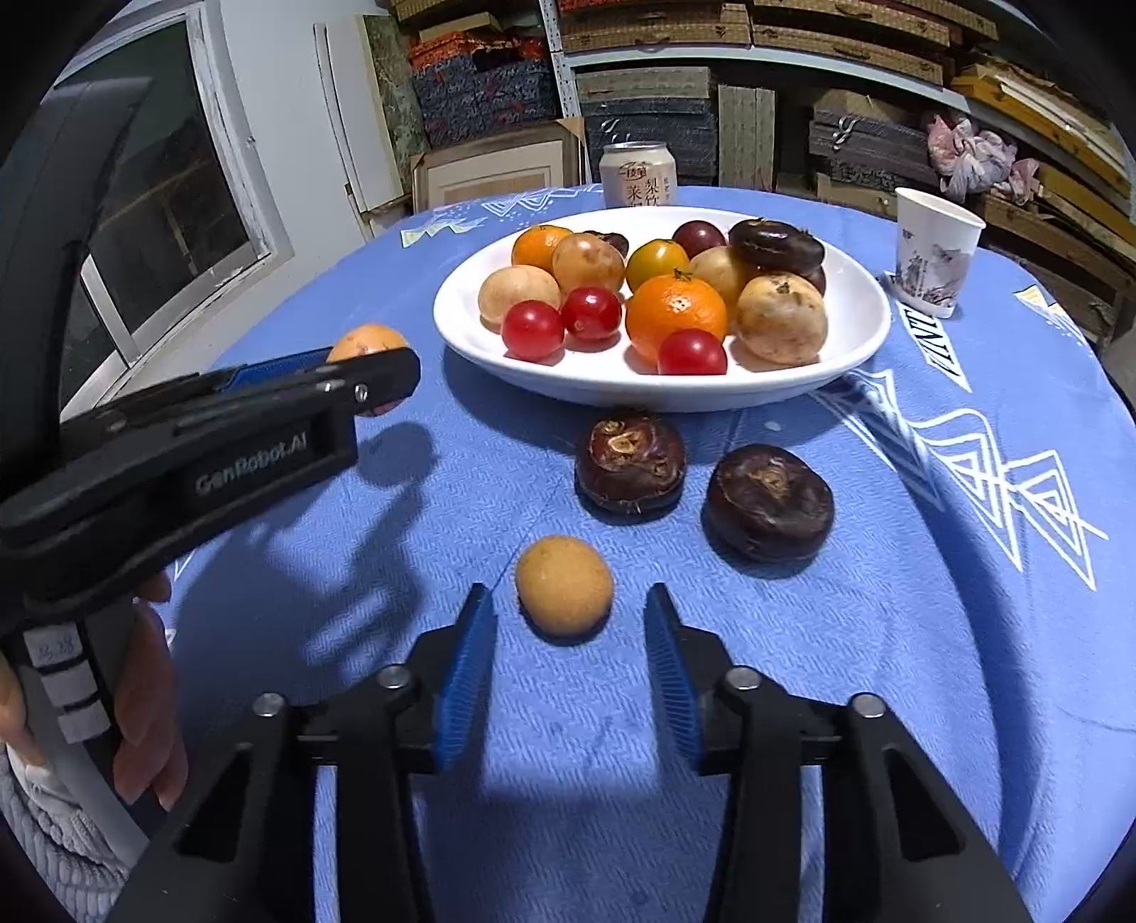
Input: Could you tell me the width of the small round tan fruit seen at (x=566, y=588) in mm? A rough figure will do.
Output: 26 millimetres.
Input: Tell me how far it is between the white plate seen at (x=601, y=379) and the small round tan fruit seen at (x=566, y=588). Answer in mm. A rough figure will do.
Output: 71 millimetres.
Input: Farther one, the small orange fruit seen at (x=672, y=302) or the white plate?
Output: The small orange fruit.
